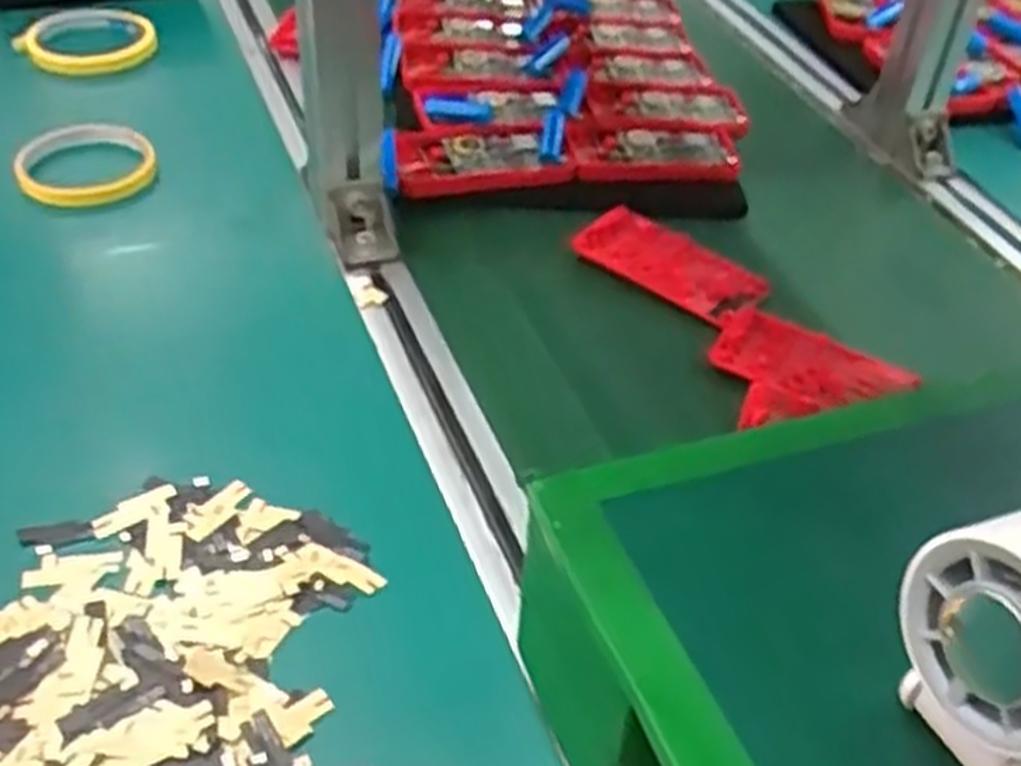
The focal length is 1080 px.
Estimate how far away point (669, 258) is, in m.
0.682
